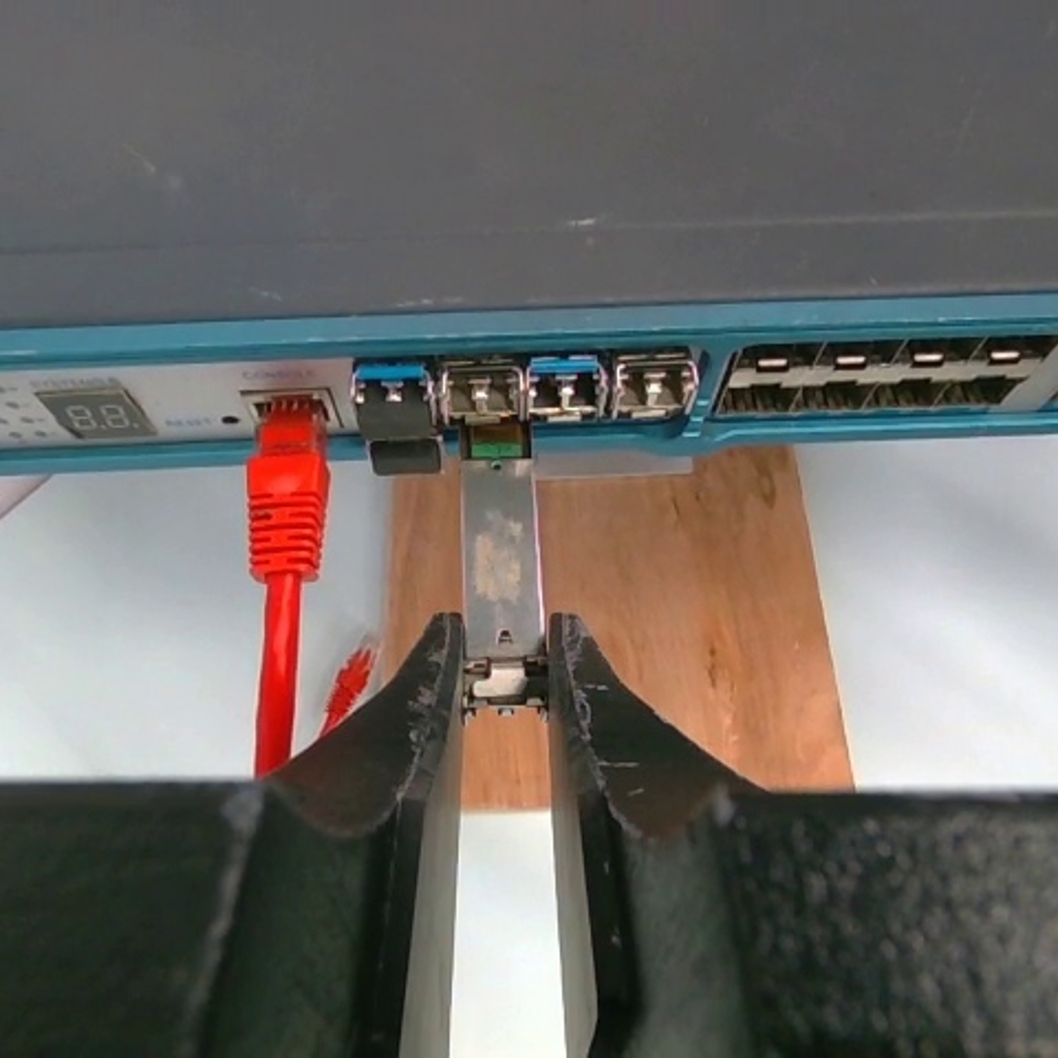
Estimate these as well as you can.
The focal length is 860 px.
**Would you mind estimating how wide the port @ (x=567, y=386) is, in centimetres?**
Approx. 1.3 centimetres.

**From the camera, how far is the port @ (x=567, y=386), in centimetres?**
Approx. 14.5 centimetres.

